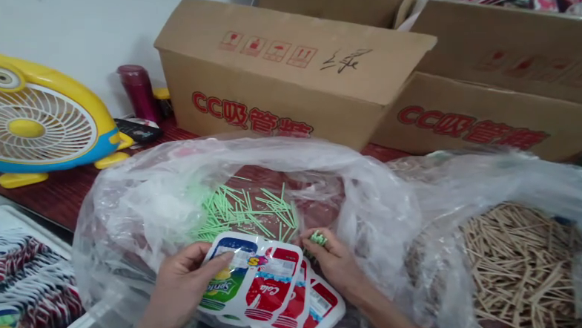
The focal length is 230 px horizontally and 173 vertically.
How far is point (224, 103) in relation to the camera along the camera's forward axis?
49.6cm

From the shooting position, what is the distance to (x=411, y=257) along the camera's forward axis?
386 millimetres

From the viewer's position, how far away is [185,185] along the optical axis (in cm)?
37.1

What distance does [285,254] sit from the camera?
0.301m

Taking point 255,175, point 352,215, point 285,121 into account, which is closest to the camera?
point 352,215

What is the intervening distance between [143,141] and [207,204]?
0.974 ft

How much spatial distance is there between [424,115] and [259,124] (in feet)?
1.375

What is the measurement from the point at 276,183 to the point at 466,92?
0.483m

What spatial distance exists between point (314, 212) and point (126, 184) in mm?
351

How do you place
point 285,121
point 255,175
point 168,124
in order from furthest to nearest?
point 168,124 > point 255,175 > point 285,121

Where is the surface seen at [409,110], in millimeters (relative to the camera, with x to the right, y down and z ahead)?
(290, -173, 648)

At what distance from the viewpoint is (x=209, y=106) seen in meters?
0.519

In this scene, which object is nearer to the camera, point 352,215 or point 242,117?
point 352,215

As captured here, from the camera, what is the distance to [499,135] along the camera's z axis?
0.632 metres

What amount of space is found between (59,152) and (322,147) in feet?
1.609

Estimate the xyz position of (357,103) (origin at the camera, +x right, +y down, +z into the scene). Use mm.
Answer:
(99, -121, 384)

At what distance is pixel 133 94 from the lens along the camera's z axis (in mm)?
566

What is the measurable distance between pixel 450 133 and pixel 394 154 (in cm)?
13.9

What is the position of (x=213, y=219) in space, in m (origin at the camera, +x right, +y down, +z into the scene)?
(-0.145, 0.138, 0.409)

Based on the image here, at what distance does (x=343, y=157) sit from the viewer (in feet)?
1.233

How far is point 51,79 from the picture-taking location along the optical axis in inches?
13.11

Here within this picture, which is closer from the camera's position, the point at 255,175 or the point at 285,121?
the point at 285,121

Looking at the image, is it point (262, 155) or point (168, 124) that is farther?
point (168, 124)
